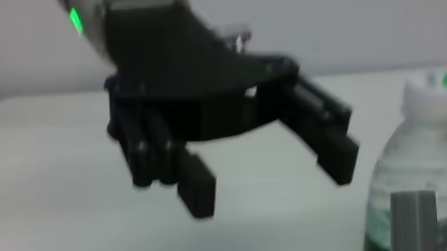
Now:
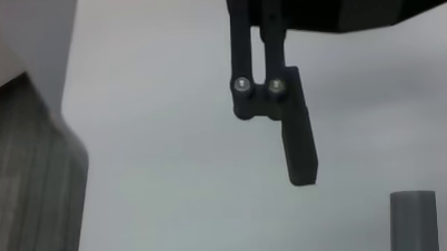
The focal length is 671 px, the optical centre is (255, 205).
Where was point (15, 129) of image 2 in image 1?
out of view
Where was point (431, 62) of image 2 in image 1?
out of view
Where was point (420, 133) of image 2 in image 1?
out of view
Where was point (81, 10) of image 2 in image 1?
out of view
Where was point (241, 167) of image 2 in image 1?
out of view
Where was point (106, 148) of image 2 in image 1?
out of view
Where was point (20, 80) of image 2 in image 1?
out of view
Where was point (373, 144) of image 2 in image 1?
out of view
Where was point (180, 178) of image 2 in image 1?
out of view
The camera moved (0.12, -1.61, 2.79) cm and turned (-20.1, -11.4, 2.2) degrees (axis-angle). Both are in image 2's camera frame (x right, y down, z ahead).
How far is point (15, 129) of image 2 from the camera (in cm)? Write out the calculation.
Match in image 1: out of view, so can't triangulate
Estimated depth ~ 160.7 cm
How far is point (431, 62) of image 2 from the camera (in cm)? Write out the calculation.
Match in image 1: out of view, so can't triangulate
Estimated depth ~ 43.3 cm
